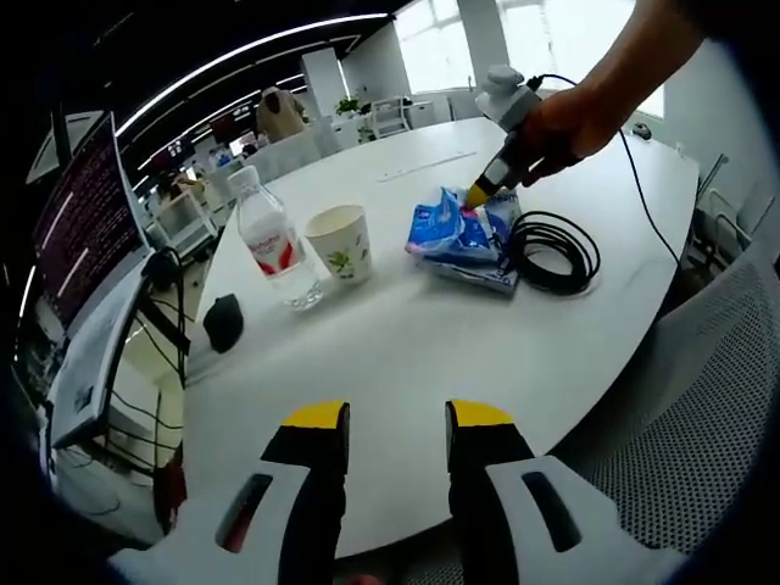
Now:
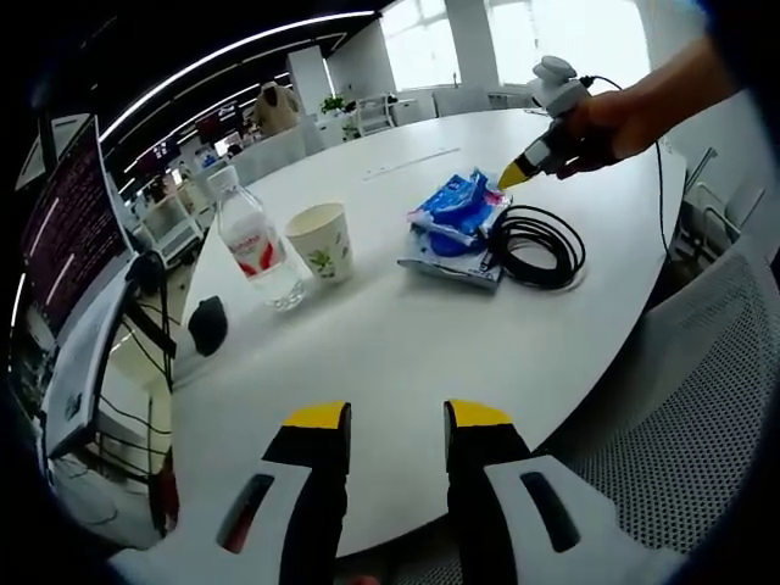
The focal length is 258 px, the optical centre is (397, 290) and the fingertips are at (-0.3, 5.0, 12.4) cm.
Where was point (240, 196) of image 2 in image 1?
[261, 196]
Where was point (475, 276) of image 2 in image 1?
[493, 280]
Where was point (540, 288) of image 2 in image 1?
[556, 293]
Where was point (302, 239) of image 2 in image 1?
[322, 240]
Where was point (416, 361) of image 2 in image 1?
[431, 363]
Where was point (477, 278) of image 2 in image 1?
[494, 283]
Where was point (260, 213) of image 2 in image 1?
[280, 213]
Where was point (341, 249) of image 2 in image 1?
[361, 250]
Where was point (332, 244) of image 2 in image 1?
[351, 245]
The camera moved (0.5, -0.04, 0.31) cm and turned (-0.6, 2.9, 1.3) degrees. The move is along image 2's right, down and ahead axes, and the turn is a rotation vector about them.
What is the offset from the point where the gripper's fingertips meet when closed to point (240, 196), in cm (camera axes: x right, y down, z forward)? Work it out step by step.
In image 1: (261, 196)
Lens distortion: too large to triangulate
Depth: about 20.3 cm
Right of the camera: about -15.1 cm
Down from the camera: about -9.0 cm
From the fingertips = (right, down, depth) - fingertips = (-15.1, -9.0, 20.3) - (-0.3, 5.0, 12.4) = (-14.8, -14.0, 7.9) cm
If I closed now, would that point be between the fingertips? no
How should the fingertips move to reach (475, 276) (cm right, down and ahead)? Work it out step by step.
In image 1: (493, 280)
Lens distortion: small
With the camera's turn undone = (493, 280) rotated by (0.6, -2.9, -1.3) degrees = (478, 275)
Shift in x = 478 - 475 = 3 px, too small to triangulate
Depth: about 24.2 cm
Right of the camera: about 7.6 cm
Down from the camera: about -1.4 cm
From the fingertips = (right, down, depth) - fingertips = (7.6, -1.4, 24.2) - (-0.3, 5.0, 12.4) = (7.9, -6.4, 11.8) cm
If I closed now, would that point be between the fingertips? no
